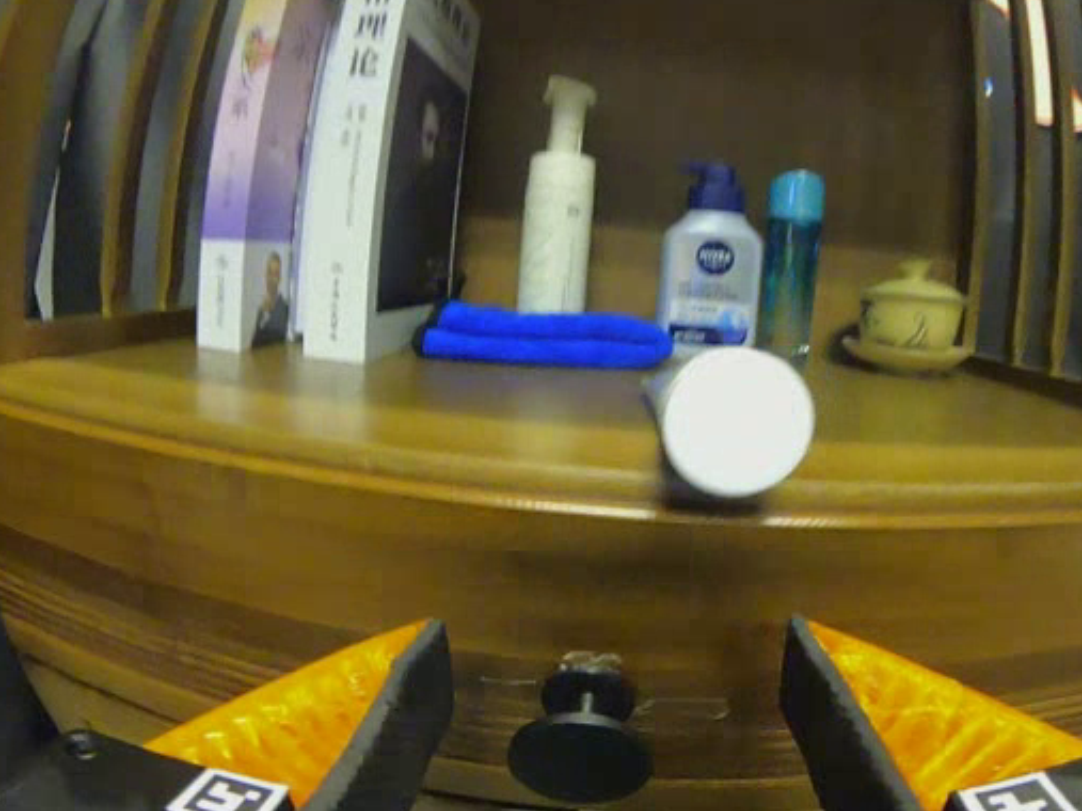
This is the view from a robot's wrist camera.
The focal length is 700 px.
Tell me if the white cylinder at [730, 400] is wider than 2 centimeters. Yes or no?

Yes

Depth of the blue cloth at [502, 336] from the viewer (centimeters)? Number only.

36.6

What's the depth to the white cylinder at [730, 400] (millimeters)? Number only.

168

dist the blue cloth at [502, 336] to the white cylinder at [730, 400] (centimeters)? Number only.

22.0

